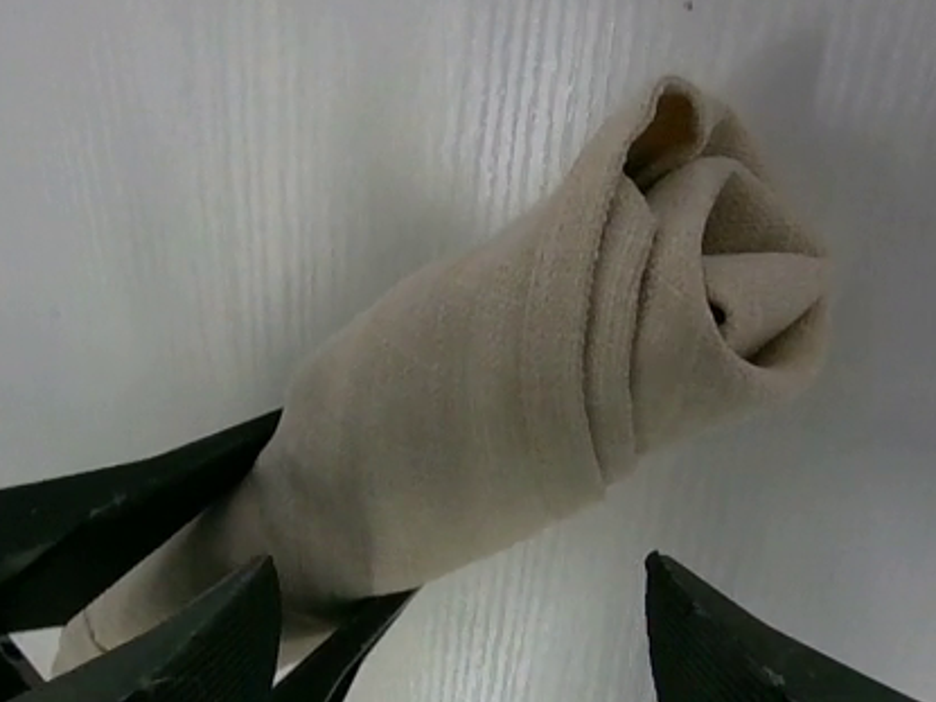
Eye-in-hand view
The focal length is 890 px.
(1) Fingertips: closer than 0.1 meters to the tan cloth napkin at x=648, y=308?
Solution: yes
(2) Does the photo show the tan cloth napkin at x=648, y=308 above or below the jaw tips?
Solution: above
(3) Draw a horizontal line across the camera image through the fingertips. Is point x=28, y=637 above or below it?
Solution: below
